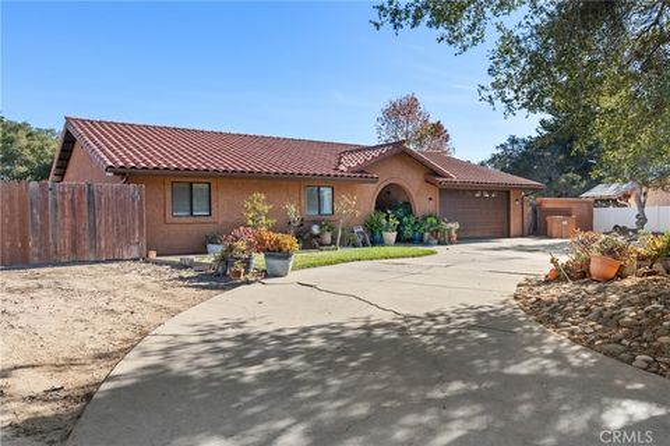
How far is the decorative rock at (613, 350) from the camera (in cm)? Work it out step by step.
Opposite edges: (601, 348), (625, 351)
True span ≈ 24.2 cm
Span in the image = √((625 - 601)² + (351 - 348)²) = 24 px
Focal length ≈ 500 px
Distance = focal length × true span / span in the image = 500 × 24.2 / 24 = 504.2 cm
